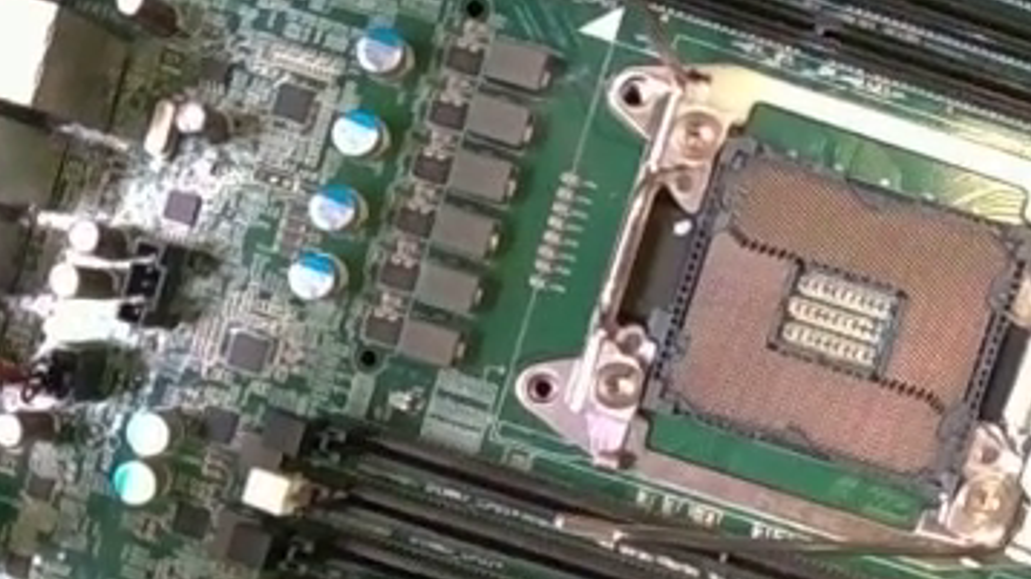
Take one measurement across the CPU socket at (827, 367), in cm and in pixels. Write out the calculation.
Physical size ≈ 7.7 cm
Endpoints: (783, 523), (899, 115)
Apparent size = √((899 − 783)² + (523 − 115)²) = 424 px
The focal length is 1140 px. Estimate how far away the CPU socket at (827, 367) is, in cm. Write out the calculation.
Depth = focal length × physical size / apparent size = 1140 × 7.7 / 424 = 20.7 cm
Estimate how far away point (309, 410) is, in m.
0.210
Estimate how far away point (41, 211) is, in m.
0.208
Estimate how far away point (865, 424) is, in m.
0.207
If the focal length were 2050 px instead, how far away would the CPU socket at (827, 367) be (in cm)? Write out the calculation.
Depth = focal length × physical size / apparent size = 2050 × 7.7 / 424 = 37.2 cm
